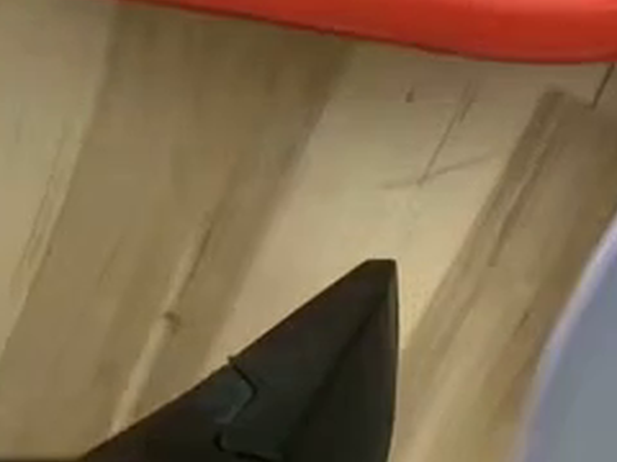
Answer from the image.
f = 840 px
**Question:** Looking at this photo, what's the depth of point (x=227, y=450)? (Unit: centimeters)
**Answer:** 6.5 cm.

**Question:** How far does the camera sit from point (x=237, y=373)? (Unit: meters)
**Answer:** 0.078 m.

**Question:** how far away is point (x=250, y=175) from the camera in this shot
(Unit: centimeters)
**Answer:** 15.3 cm.

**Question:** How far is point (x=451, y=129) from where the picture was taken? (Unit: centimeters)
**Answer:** 14.3 cm.

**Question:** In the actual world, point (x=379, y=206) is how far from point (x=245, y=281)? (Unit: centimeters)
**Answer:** 3.0 cm.

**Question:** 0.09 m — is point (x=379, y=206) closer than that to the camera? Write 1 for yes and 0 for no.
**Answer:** 0

